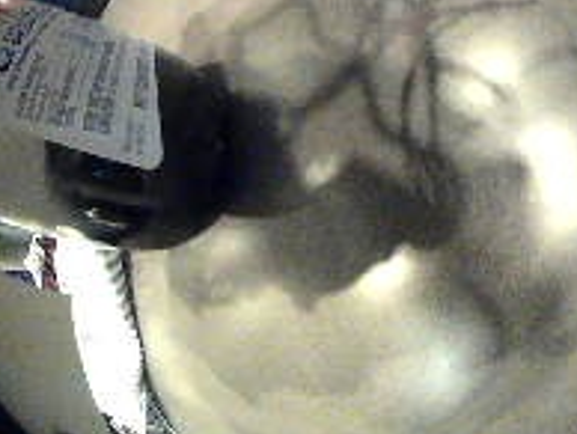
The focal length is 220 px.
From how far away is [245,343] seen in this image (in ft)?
0.322

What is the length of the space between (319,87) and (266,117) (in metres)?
0.023

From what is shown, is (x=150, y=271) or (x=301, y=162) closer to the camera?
(x=301, y=162)

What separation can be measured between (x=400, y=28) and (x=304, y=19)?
0.039m

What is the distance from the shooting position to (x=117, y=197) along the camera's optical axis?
7.1 cm

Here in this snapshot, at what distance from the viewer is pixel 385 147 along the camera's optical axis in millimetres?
59

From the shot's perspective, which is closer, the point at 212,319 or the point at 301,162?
the point at 301,162

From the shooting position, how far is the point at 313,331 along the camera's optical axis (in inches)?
3.12

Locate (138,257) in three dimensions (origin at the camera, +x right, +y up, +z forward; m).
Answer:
(-0.103, -0.034, 0.144)

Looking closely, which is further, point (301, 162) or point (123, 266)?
point (123, 266)

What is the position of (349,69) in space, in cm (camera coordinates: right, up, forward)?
(2.0, 4.6, 6.0)

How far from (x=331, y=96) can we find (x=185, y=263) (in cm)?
10.3

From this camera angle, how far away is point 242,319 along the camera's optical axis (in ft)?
0.316

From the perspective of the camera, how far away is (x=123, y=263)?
158 millimetres

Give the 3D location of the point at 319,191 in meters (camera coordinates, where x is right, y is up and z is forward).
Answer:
(0.010, 0.008, 0.071)

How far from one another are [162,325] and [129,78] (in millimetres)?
145

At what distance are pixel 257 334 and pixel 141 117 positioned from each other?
9.5 centimetres

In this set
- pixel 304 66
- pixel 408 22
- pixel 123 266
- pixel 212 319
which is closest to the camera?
pixel 408 22

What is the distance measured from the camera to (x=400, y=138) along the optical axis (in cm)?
5.6

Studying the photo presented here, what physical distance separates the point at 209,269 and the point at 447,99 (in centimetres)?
11.2

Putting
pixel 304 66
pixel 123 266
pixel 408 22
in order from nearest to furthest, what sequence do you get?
1. pixel 408 22
2. pixel 304 66
3. pixel 123 266

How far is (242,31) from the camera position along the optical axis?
0.080 m

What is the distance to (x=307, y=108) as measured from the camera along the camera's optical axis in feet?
0.227
